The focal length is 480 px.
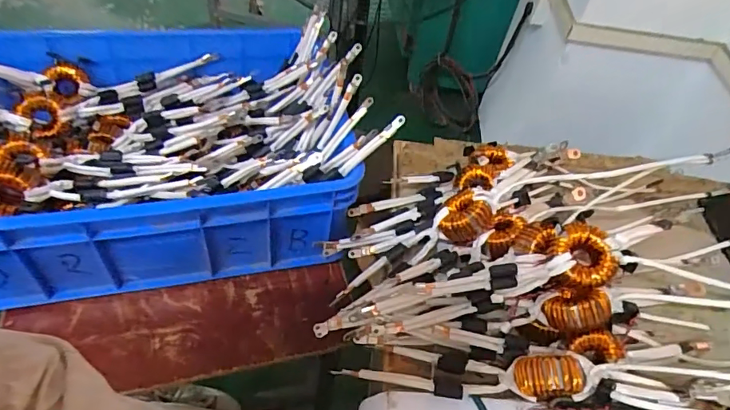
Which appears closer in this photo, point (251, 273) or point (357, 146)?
point (357, 146)

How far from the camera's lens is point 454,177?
800 millimetres

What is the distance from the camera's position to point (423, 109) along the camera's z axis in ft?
7.286

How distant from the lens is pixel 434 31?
1.947 metres

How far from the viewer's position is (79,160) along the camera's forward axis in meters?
0.719

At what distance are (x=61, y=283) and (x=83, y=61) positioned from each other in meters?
0.424

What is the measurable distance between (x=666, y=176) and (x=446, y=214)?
0.467 meters

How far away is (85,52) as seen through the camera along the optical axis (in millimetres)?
865

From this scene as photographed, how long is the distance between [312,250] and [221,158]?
0.227 m

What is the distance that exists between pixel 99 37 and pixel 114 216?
41.4cm

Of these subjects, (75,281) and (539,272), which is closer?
(539,272)

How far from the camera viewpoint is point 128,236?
25.66 inches

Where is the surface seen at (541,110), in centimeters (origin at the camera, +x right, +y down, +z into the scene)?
(65.4, -35.0, 176.1)

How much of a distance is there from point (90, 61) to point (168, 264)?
432 millimetres

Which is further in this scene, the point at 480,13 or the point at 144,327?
the point at 480,13

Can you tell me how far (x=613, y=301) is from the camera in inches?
23.21

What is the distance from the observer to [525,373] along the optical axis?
558 millimetres

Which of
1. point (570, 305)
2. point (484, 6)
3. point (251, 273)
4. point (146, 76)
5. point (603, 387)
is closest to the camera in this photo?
point (603, 387)

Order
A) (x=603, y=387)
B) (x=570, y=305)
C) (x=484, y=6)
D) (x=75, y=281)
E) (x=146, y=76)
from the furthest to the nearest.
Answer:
1. (x=484, y=6)
2. (x=146, y=76)
3. (x=75, y=281)
4. (x=570, y=305)
5. (x=603, y=387)

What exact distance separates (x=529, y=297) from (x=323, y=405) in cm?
49.6

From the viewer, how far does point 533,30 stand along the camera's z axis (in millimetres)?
1553

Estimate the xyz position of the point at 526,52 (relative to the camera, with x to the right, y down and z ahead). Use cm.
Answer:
(56.5, -53.4, 166.2)

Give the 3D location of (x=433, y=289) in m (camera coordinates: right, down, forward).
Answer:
(0.084, 0.104, 0.583)
